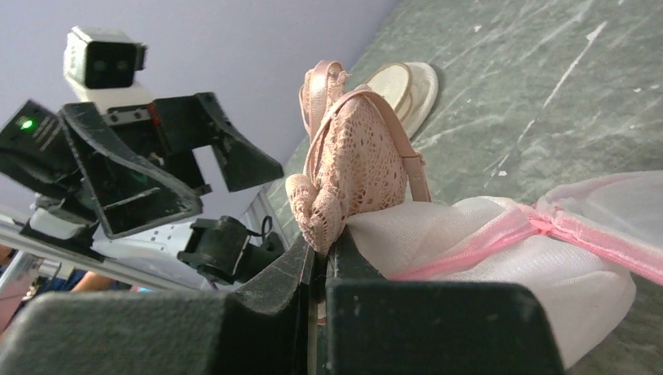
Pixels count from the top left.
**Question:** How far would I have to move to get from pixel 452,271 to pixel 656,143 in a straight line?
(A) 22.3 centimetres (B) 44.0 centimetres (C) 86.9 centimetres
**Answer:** A

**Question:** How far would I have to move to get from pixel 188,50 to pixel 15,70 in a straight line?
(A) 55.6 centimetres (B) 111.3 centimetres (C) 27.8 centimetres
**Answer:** C

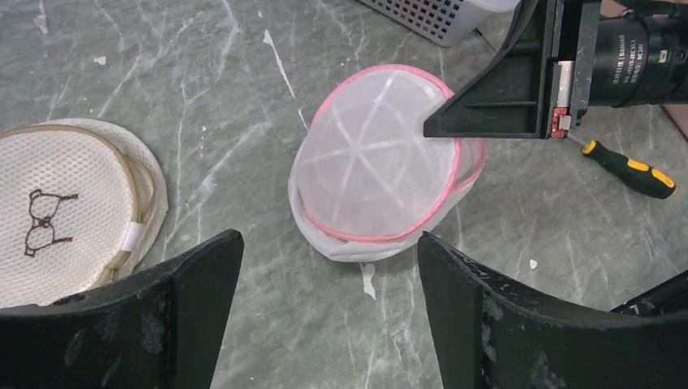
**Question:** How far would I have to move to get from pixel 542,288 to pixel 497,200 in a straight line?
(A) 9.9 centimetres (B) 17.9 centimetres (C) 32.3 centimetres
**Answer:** A

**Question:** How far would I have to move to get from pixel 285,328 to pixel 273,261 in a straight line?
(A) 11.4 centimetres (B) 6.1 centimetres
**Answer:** B

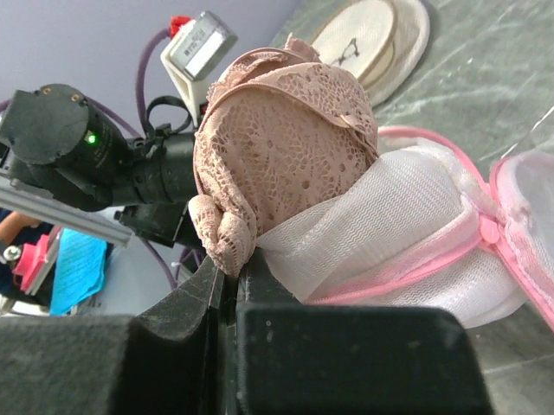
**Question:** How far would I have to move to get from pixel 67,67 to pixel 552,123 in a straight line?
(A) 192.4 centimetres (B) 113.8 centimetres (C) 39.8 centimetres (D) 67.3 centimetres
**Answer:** D

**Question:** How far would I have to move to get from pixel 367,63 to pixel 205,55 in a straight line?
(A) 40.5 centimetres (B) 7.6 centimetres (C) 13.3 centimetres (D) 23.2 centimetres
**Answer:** D

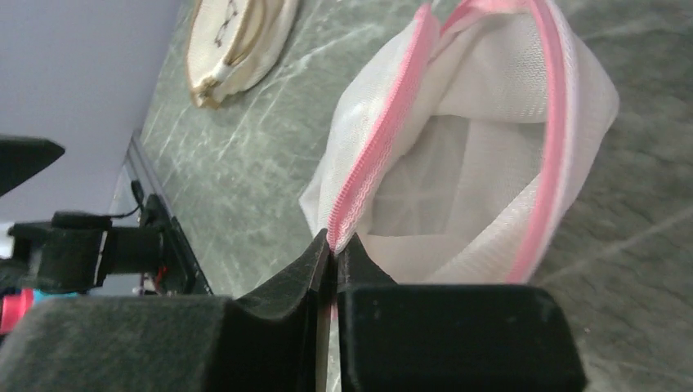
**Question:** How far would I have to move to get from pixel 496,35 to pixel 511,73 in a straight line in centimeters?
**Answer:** 1.8 centimetres

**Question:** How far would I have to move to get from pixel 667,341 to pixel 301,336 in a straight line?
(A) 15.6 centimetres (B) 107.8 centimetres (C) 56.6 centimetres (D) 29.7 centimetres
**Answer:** A

